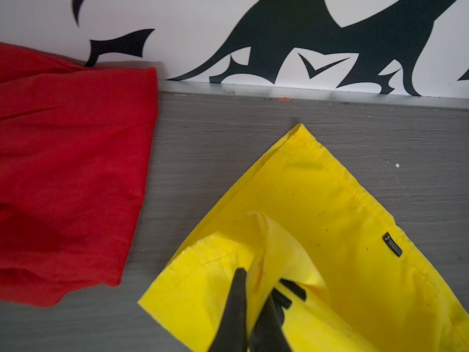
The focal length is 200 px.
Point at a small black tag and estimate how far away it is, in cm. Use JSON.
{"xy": [392, 244], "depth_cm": 32.8}
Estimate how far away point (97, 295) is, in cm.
26.8
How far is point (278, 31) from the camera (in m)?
0.27
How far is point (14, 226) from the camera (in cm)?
23.9
